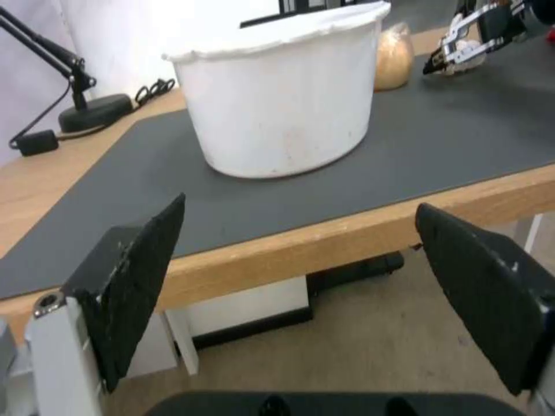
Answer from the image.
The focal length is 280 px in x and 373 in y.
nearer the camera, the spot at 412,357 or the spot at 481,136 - The spot at 481,136
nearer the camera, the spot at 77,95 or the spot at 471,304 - The spot at 471,304
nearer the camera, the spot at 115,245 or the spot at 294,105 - The spot at 115,245
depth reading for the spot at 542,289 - 6.9 centimeters
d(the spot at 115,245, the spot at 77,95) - 65.2 centimeters
